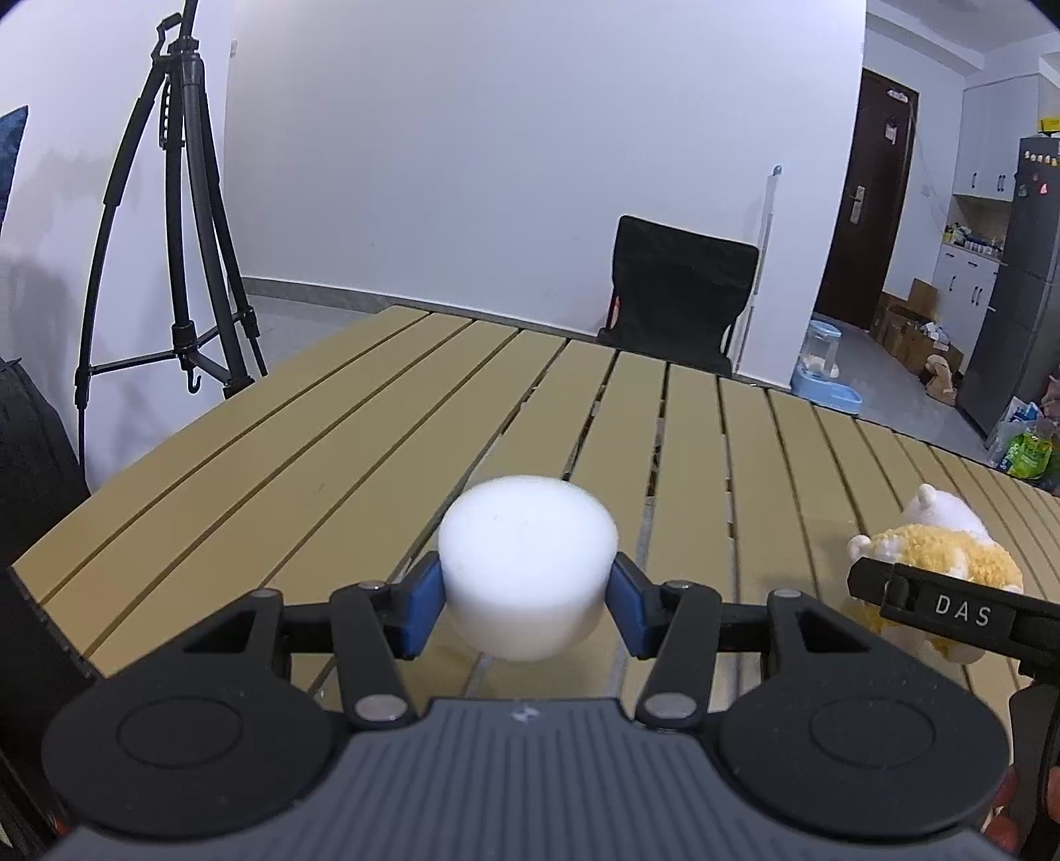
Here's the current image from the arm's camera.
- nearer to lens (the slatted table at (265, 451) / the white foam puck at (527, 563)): white foam puck
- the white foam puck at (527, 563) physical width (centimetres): 4.6
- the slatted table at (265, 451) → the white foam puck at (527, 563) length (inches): 10.6
